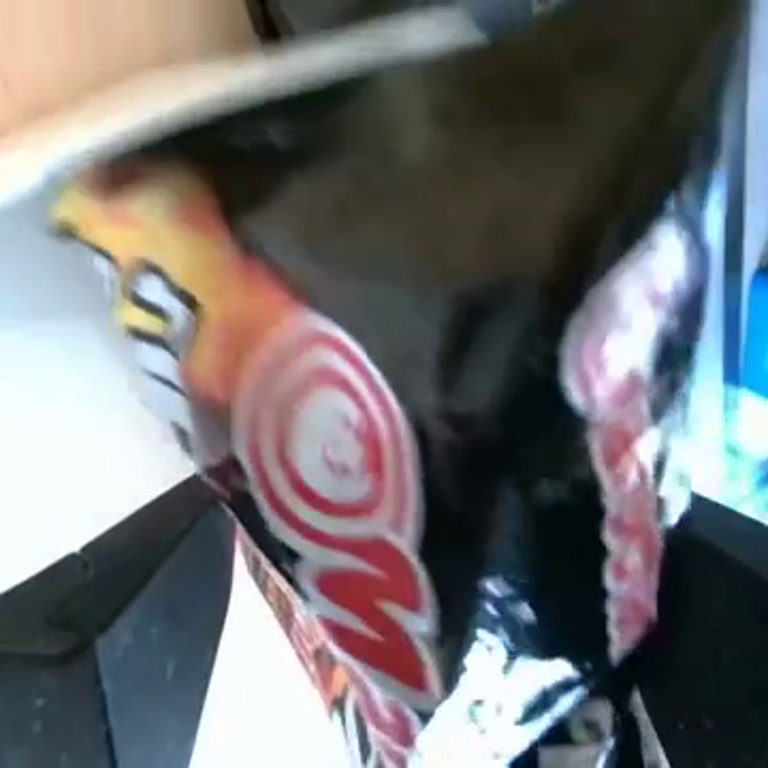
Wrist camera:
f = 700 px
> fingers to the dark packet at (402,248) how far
about 57 mm
